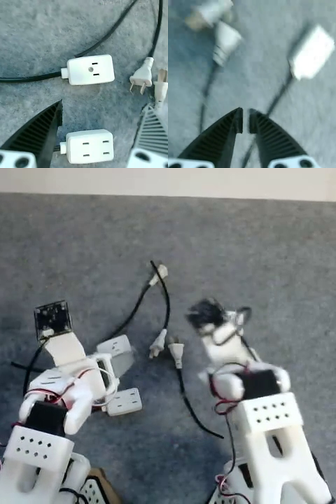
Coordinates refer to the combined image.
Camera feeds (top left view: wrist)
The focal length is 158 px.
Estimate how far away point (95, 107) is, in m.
0.194
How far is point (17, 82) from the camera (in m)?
0.201
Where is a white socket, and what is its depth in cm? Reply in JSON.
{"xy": [87, 146], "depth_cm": 16.2}
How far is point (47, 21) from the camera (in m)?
0.222
